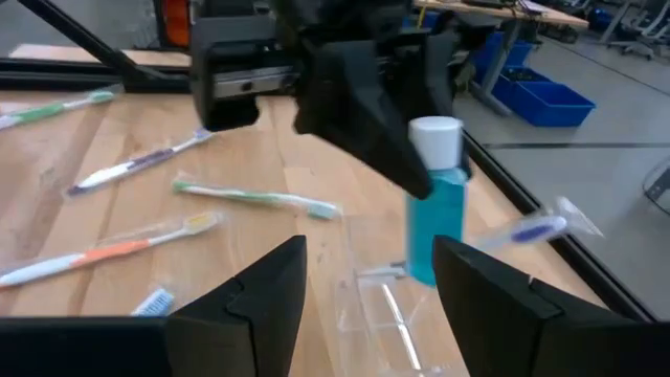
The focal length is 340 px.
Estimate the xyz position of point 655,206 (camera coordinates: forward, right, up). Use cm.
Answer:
(204.0, 195.2, -10.4)

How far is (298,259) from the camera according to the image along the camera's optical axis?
89 mm

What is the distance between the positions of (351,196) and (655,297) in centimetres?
181.8

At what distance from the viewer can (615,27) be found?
4.89m

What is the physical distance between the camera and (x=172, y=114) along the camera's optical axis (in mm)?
502

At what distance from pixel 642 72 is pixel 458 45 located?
5983 mm

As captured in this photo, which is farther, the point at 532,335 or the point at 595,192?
the point at 595,192

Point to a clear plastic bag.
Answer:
(393, 312)

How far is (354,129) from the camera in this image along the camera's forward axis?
0.555 feet

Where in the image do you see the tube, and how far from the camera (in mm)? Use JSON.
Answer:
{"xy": [437, 199], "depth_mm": 163}

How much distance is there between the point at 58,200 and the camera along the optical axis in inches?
13.61

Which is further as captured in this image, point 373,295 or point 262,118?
point 262,118

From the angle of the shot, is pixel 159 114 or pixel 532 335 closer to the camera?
pixel 532 335

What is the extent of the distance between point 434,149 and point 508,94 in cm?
312.0

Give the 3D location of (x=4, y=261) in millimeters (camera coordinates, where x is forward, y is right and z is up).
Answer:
(286, -285, -61)

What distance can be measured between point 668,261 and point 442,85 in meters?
2.24

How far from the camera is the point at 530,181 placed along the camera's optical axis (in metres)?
2.05

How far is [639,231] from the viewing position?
1.83 meters

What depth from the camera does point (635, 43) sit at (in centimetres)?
478.8
